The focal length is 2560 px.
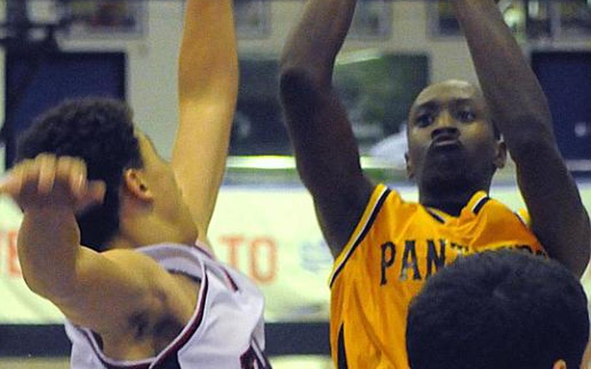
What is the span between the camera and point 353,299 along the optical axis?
5.14 meters

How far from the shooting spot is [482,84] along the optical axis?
4969 millimetres

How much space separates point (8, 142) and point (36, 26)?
0.96 meters

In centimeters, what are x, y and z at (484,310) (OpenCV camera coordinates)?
(20, 13, 270)

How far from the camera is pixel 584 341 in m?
2.84

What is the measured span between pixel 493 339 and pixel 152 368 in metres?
1.18

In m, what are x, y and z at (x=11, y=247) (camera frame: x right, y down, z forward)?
(-1.04, 0.23, 9.40)

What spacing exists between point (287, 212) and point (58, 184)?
656cm

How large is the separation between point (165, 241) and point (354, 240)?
1189mm

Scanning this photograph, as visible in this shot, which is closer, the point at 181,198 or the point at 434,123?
the point at 181,198

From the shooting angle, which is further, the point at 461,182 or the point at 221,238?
the point at 221,238

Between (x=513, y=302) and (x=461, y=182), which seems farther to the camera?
(x=461, y=182)

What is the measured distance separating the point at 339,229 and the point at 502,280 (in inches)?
94.6

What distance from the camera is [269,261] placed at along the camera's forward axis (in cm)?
953

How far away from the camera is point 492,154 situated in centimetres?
539

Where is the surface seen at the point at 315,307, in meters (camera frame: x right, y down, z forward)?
(0.07, 0.45, 9.44)

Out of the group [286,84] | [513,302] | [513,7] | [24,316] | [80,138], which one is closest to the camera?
[513,302]

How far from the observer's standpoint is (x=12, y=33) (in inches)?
551

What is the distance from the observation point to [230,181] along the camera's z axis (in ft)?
35.6

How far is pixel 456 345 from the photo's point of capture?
8.89 feet

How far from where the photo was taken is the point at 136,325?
376cm

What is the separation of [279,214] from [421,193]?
13.8ft

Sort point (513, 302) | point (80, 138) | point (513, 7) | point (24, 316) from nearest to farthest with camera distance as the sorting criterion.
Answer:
point (513, 302) → point (80, 138) → point (24, 316) → point (513, 7)
